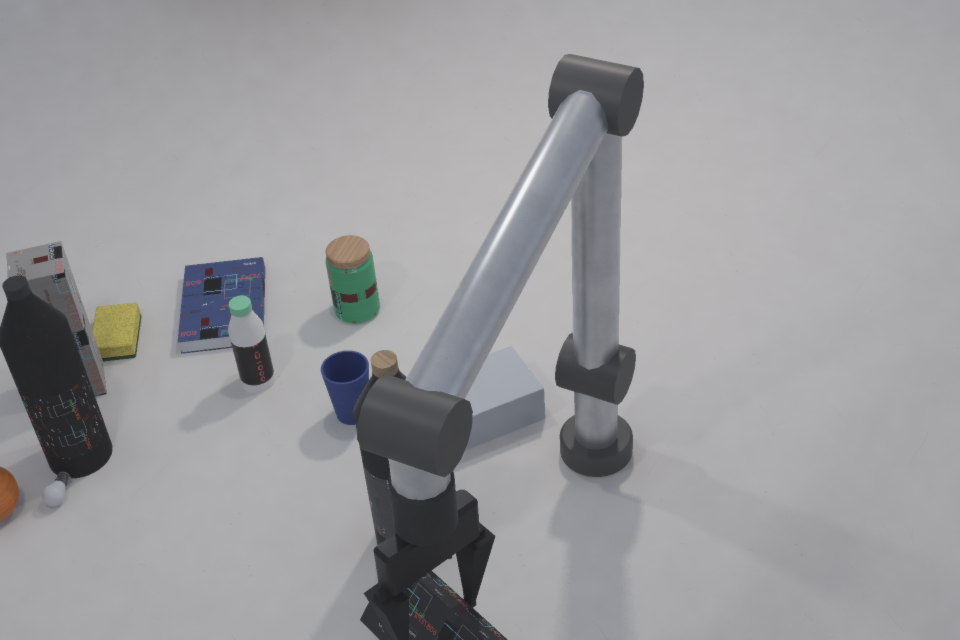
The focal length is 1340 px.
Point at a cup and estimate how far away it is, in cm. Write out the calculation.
Position in the image: (345, 381)
Endpoints: (345, 351), (345, 423)
Size in pixels = 423 - 351 = 72 px
Real size ≈ 10.0 cm
Distance = focal length · real size / size in pixels = 1340 · 10.0 / 72 = 186.1 cm
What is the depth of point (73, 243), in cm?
221.5
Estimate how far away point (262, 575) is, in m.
1.680
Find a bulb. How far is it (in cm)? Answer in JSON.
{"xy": [56, 490], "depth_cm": 177.3}
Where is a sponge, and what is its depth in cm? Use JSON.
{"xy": [117, 330], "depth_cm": 200.1}
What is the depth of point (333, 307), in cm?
203.1
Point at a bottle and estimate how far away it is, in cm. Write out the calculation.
Position in the image: (52, 382)
Endpoints: (17, 388), (82, 363)
Size in pixels = √((82 - 17)² + (388 - 363)²) = 70 px
Real size ≈ 8.5 cm
Distance = focal length · real size / size in pixels = 1340 · 8.5 / 70 = 162.7 cm
